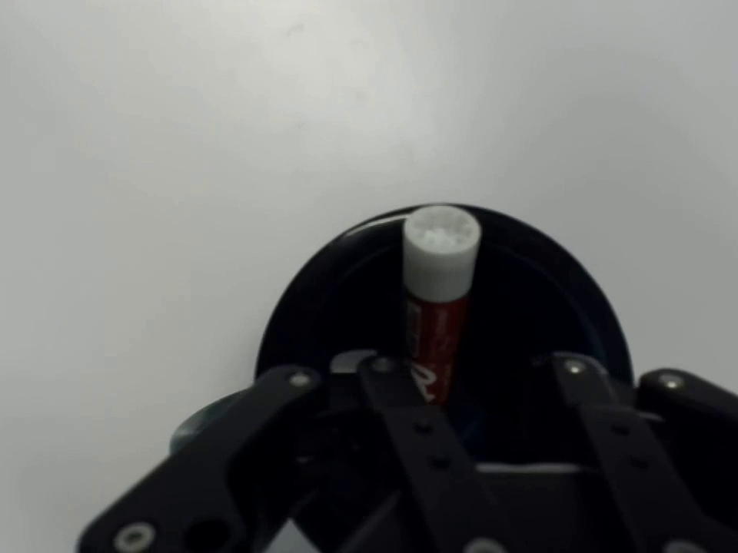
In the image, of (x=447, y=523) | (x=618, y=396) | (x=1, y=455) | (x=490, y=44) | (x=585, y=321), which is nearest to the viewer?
(x=447, y=523)

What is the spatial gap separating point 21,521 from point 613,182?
0.284m

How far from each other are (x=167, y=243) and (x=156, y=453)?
0.086 m

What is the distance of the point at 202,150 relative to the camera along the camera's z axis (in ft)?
0.768

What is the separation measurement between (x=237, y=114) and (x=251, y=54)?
0.027 metres

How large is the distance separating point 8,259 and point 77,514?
0.107 meters

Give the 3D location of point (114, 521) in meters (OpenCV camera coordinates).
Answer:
(-0.037, 0.036, 0.080)

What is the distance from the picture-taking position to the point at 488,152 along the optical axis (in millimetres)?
247

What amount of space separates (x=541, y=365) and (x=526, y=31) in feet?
0.579

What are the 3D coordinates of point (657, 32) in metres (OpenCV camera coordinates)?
(0.128, -0.109, 0.259)

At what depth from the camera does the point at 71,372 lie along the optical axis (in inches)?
8.80

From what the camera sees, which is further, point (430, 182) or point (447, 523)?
point (430, 182)

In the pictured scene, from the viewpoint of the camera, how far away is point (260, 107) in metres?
0.238

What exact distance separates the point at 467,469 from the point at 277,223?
0.544 feet

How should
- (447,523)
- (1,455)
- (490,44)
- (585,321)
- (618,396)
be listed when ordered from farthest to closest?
1. (490,44)
2. (1,455)
3. (585,321)
4. (618,396)
5. (447,523)

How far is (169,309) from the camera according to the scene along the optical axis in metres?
0.229

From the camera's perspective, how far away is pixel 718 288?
25.5cm

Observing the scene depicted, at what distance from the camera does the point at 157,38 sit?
0.235 meters

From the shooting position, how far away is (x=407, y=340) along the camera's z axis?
0.159 metres

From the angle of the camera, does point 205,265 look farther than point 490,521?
Yes

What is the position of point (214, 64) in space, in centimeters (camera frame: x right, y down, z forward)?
(-6.6, -9.0, 23.7)

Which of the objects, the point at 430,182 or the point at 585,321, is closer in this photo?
the point at 585,321

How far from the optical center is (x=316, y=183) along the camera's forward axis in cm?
23.8
